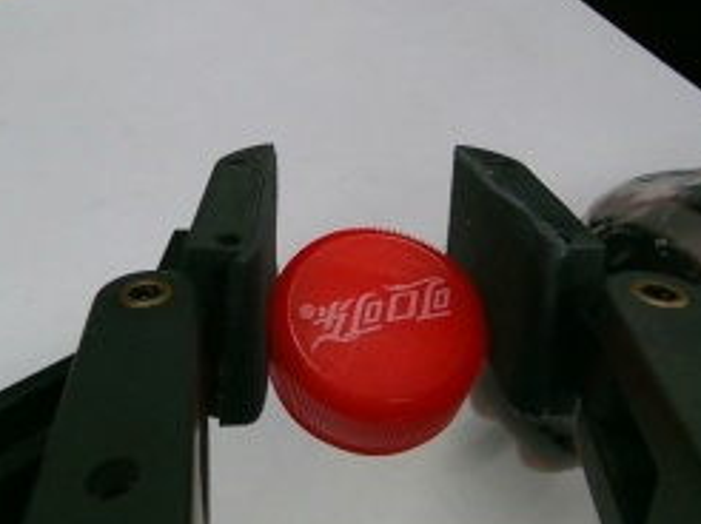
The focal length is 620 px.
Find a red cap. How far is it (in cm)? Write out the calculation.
Position in the image: (374, 337)
Edges: (378, 229), (378, 454)
Apparent size = 454 - 229 = 225 px
Real size ≈ 3.3 cm
Distance from the camera = focal length · real size / apparent size = 620 · 3.3 / 225 = 9.1 cm
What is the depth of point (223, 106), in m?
0.36
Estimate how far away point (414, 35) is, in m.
0.46
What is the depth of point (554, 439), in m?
0.21
